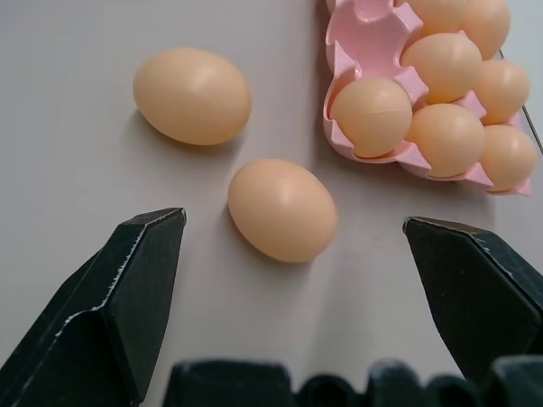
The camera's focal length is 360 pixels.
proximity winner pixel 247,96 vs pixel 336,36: pixel 247,96
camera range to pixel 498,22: 223 millimetres
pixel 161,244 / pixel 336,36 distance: 162 millimetres
